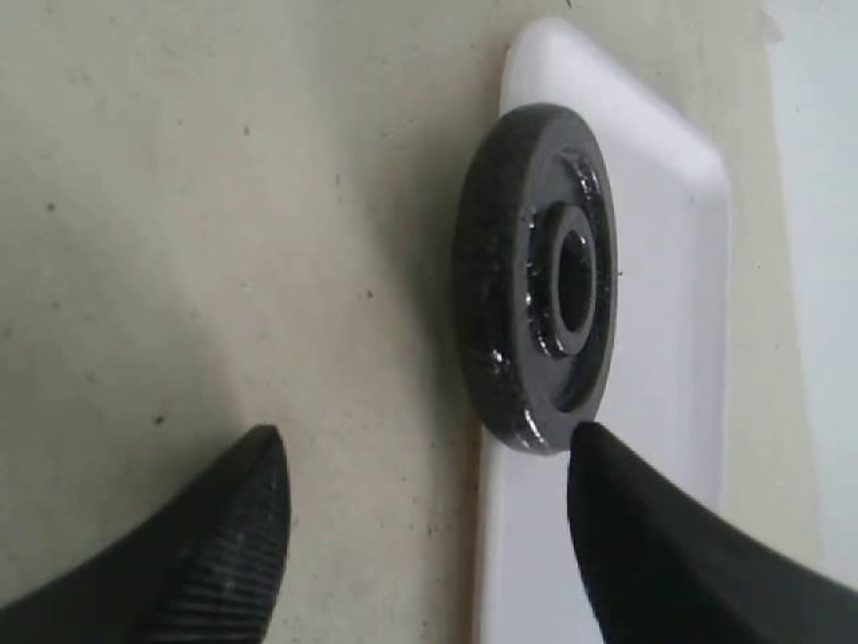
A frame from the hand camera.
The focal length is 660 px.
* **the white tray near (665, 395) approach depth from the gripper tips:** 15 centimeters
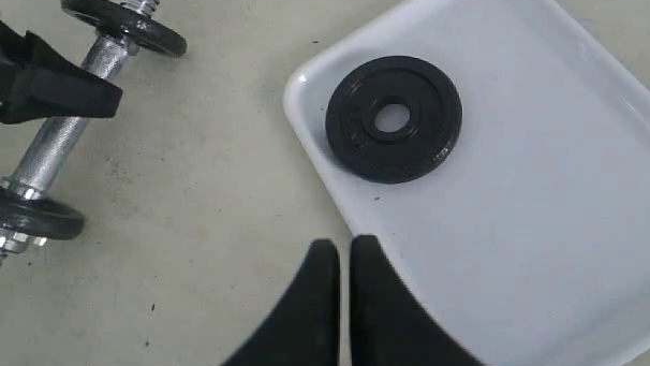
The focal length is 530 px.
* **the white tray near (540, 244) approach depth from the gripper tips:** 16 centimeters
